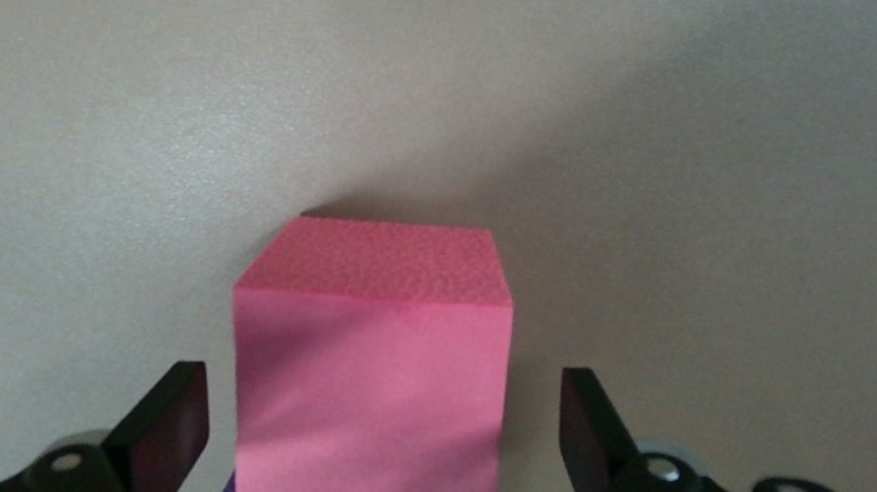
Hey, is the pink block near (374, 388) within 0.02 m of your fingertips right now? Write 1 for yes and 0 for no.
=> 0
